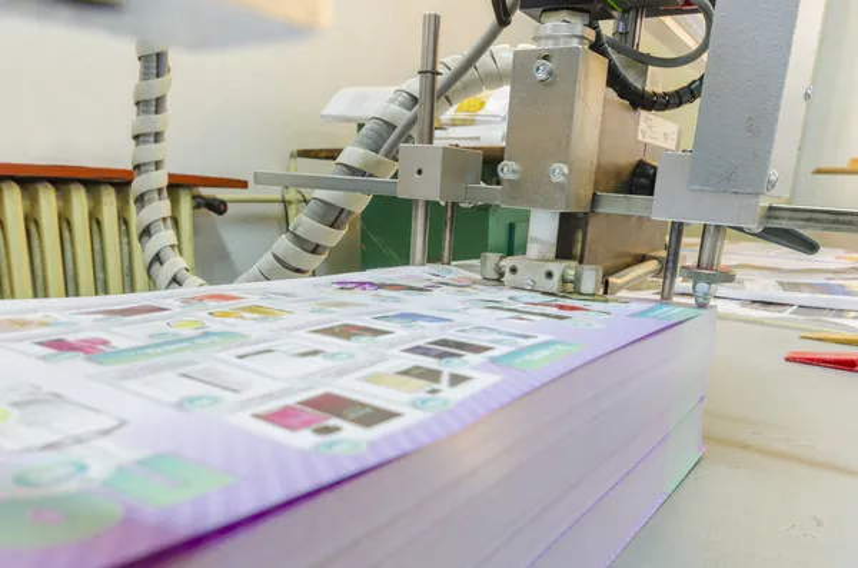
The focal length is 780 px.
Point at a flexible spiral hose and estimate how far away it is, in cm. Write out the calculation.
Location: (155, 173)
Endpoints: (146, 42), (163, 288)
Apparent size = sqrt((163 - 146)^2 + (288 - 42)^2) = 247 px
Actual size ≈ 17.1 cm
Depth = focal length * actual size / apparent size = 780 * 17.1 / 247 = 54.0 cm
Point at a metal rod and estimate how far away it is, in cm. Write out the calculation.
Location: (425, 130)
Endpoints: (419, 265), (434, 13)
Apparent size = sqrt((434 - 419)^2 + (265 - 13)^2) = 252 px
Actual size ≈ 16.4 cm
Depth = focal length * actual size / apparent size = 780 * 16.4 / 252 = 50.8 cm
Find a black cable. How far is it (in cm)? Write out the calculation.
Location: (637, 89)
Endpoints: (591, 47), (689, 103)
Apparent size = sqrt((689 - 591)^2 + (103 - 47)^2) = 113 px
Actual size ≈ 6.7 cm
Depth = focal length * actual size / apparent size = 780 * 6.7 / 113 = 46.2 cm
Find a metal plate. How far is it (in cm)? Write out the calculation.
Location: (555, 129)
Endpoints: (545, 209), (565, 47)
Apparent size = sqrt((565 - 545)^2 + (209 - 47)^2) = 163 px
Actual size ≈ 8.5 cm
Depth = focal length * actual size / apparent size = 780 * 8.5 / 163 = 40.7 cm
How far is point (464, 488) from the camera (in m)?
0.239
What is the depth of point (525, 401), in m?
0.254
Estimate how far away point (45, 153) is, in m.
0.751
